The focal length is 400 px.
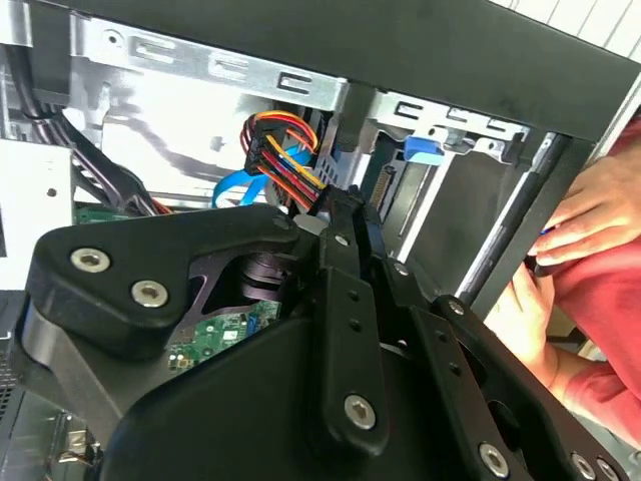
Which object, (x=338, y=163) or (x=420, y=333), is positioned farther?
(x=338, y=163)

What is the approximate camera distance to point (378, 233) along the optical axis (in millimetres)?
143

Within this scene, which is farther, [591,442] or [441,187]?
[441,187]

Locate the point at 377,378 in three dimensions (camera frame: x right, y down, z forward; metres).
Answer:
(0.010, 0.025, 0.071)

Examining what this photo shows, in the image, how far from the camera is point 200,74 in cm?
12.3

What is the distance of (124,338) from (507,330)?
54.0 cm

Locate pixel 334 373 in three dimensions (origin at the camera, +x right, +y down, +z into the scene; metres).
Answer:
(0.003, 0.023, 0.067)

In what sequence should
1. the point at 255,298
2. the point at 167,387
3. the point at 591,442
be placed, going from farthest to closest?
1. the point at 255,298
2. the point at 591,442
3. the point at 167,387

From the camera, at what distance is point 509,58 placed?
0.15m

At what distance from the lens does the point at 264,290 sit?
0.360ft

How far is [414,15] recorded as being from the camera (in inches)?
5.11

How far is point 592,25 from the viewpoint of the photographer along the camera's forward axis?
353mm

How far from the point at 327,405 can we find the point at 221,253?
0.04 metres

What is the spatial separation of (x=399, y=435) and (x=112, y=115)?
286 mm

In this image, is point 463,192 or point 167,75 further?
point 463,192

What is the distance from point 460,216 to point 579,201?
24.9 cm

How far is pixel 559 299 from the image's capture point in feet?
2.35

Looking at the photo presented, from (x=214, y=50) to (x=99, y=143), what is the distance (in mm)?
140

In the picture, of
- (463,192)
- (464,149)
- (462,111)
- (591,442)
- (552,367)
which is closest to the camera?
(591,442)

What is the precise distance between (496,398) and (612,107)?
0.15 meters

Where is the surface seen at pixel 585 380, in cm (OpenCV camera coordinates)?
(43.0, 22.8, 63.3)

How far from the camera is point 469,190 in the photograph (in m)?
0.25

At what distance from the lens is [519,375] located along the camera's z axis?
97 mm
